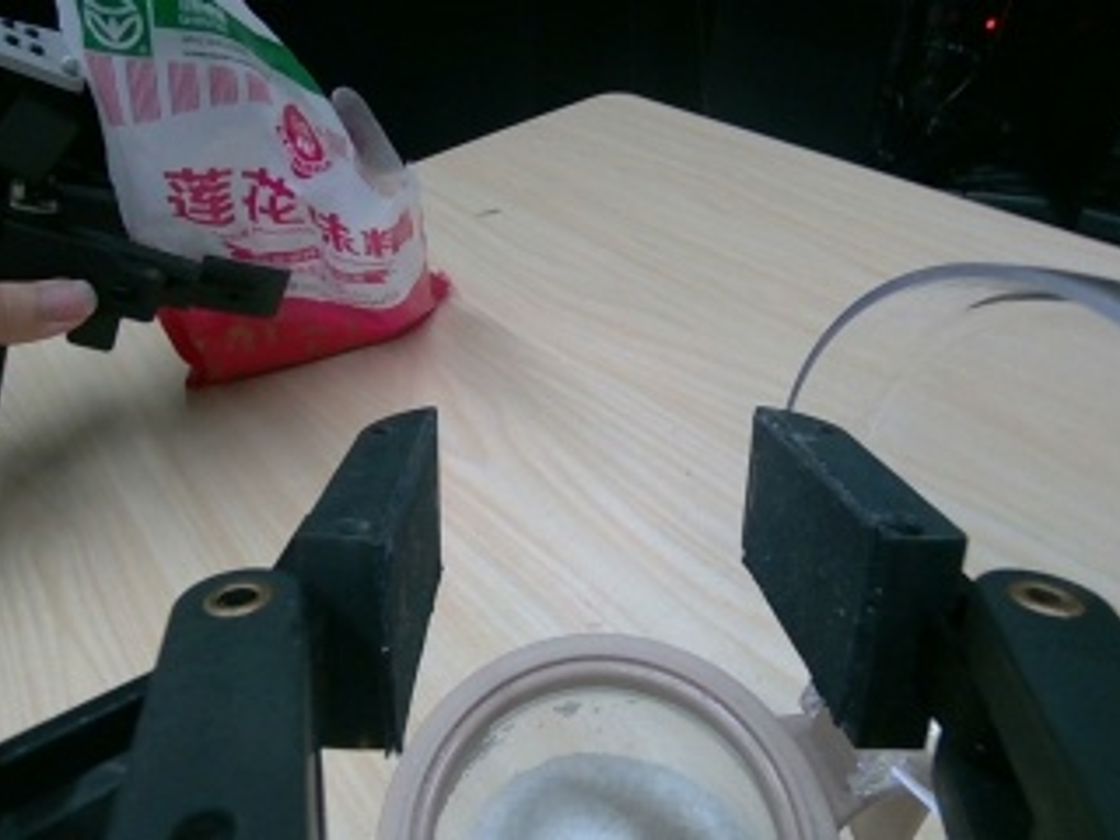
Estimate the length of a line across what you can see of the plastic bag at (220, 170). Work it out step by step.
Real size ≈ 11.3 cm
Edge pixels: (119, 204), (372, 121)
Size in pixels = √((372 - 119)² + (204 - 121)²) = 266 px
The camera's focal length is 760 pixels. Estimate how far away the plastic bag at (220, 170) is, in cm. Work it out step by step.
Depth = focal length · real size / size in pixels = 760 · 11.3 / 266 = 32.3 cm
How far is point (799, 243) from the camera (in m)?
0.45
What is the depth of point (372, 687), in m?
0.07
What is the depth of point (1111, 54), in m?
1.28
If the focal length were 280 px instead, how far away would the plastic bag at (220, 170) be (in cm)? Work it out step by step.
Depth = focal length · real size / size in pixels = 280 · 11.3 / 266 = 11.9 cm
